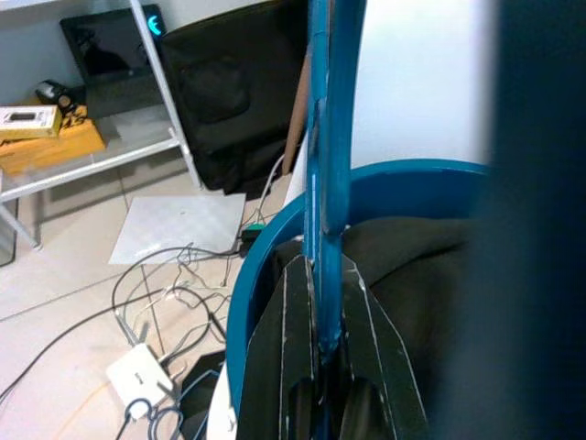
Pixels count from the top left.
For this photo, is pixel column 511, row 292 or pixel column 157, row 380 closer to the camera?
1: pixel column 157, row 380 2: pixel column 511, row 292
2
For this photo, is pixel column 236, row 21 or pixel column 381, row 315 closer to the camera?
1: pixel column 381, row 315 2: pixel column 236, row 21
1
For this photo, is pixel column 549, row 252 or pixel column 181, row 261 closer to the camera?
1: pixel column 181, row 261 2: pixel column 549, row 252
2
How far does pixel column 320, row 385 lie from the point of view of this shot?
1: 160 mm 2: 71 mm 3: 241 mm 4: 106 mm
2
What is the Euclidean distance between pixel column 549, row 252 and pixel column 157, row 380?
1: 879 mm 2: 1615 mm
1
